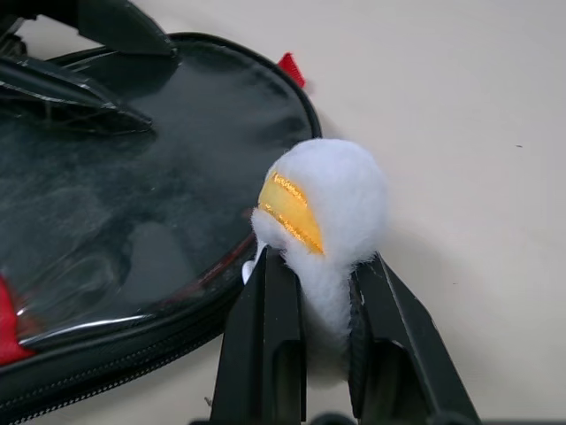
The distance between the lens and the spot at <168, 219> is 132 millimetres.
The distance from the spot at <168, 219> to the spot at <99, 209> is 28 millimetres.
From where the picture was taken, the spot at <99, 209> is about 134 millimetres away.
